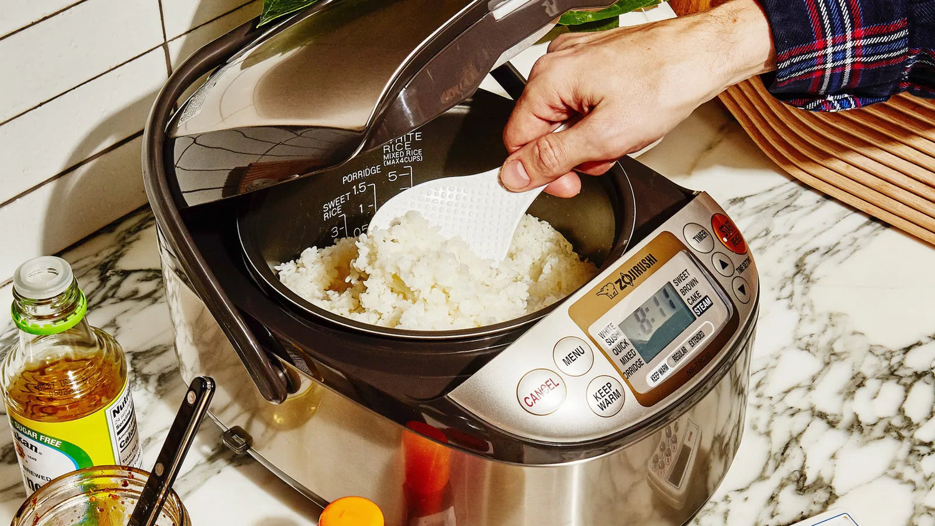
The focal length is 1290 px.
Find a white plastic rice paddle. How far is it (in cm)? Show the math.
Position in the image: (465, 210)
Opposite edges: (381, 207), (525, 212)
Size in pixels = √((525 - 381)² + (212 - 207)²) = 144 px
Actual size ≈ 7.3 cm
Depth = focal length × actual size / size in pixels = 1290 × 7.3 / 144 = 65.4 cm
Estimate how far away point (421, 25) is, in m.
0.549
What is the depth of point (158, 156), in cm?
54.9
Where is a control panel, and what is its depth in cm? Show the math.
Position in the image: (626, 336)
Opposite edges: (497, 426), (746, 250)
Size in pixels = √((746 - 497)² + (426 - 250)²) = 305 px
Actual size ≈ 13.2 cm
Depth = focal length × actual size / size in pixels = 1290 × 13.2 / 305 = 55.8 cm
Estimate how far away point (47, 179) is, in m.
0.702
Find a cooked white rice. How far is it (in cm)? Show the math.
Position in the image: (436, 277)
Opposite edges: (282, 279), (596, 273)
Size in pixels = √((596 - 282)² + (279 - 273)²) = 314 px
Actual size ≈ 15.3 cm
Depth = focal length × actual size / size in pixels = 1290 × 15.3 / 314 = 62.9 cm
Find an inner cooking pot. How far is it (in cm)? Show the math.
Position in the image: (406, 168)
Opposite edges: (237, 222), (628, 182)
Size in pixels = √((628 - 237)² + (222 - 182)²) = 393 px
Actual size ≈ 20.2 cm
Depth = focal length × actual size / size in pixels = 1290 × 20.2 / 393 = 66.3 cm
